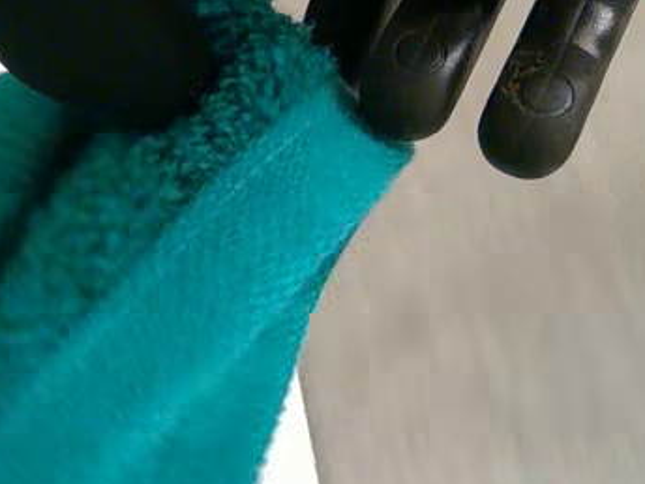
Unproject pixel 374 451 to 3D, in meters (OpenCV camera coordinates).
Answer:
(0.041, 0.168, 0.622)

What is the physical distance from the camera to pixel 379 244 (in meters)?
0.659

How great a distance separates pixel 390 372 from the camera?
63.1 centimetres

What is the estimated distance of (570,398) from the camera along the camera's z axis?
1.902 feet

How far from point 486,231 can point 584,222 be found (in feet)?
0.255

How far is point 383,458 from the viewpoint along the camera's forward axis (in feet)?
2.027

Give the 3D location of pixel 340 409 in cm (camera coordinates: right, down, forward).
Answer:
(1.5, 13.9, 63.9)

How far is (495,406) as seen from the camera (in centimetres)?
59.7

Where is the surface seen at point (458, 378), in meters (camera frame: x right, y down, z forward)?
(0.109, 0.107, 0.611)

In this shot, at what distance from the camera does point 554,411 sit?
1.910ft

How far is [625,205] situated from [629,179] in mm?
22

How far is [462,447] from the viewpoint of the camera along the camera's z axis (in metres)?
0.599

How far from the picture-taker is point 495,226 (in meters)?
0.627

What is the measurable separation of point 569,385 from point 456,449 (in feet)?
0.328

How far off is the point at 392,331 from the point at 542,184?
0.577 feet

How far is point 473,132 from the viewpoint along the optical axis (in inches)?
25.69
